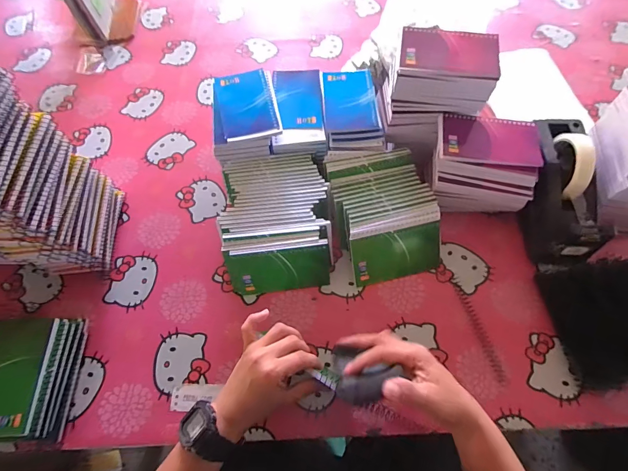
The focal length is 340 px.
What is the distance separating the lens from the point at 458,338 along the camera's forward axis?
0.470 meters

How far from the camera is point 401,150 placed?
528 mm

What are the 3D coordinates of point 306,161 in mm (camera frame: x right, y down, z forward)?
(-12, -113, 523)

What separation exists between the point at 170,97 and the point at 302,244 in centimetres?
45.6

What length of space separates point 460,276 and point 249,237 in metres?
0.313

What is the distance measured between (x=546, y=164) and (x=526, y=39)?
0.420 meters

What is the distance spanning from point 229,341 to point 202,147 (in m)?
0.353

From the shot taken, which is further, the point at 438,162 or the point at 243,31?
the point at 243,31

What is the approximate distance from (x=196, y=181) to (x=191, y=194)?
0.083 feet

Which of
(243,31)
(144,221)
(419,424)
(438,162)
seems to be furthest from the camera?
(243,31)

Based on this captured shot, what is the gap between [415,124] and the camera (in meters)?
0.521

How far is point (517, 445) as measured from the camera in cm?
110.9

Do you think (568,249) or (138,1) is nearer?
(568,249)

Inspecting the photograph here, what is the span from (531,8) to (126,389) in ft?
3.572

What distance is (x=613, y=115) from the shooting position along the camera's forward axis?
1.569 ft

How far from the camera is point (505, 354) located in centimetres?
46.0

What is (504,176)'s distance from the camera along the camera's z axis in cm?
48.4

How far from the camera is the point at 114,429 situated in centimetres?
43.8

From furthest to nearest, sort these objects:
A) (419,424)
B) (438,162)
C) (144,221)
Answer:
(144,221)
(438,162)
(419,424)

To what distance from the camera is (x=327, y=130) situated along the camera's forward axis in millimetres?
528

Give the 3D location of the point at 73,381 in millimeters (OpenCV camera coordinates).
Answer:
(-317, 192, 453)

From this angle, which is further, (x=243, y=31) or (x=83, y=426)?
(x=243, y=31)

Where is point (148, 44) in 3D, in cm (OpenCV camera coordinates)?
(-36.8, -42.4, 76.4)
